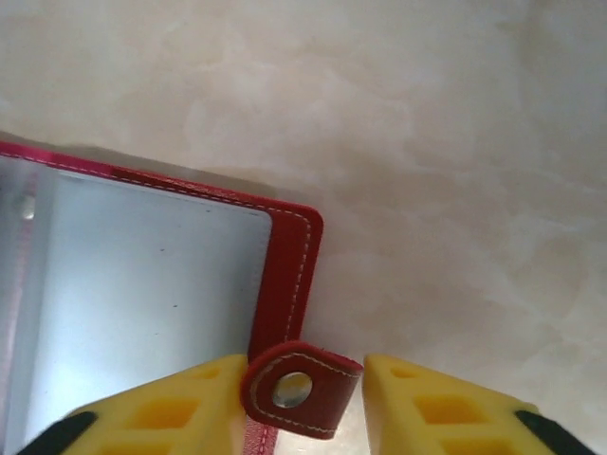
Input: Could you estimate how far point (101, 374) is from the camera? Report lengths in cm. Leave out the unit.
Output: 10.9
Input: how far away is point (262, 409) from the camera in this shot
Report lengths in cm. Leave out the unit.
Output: 8.6
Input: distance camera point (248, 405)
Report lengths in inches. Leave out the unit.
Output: 3.3
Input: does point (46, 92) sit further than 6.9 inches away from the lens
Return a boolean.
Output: false
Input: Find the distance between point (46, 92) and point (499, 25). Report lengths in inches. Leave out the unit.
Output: 5.0
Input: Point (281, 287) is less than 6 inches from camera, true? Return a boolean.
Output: true
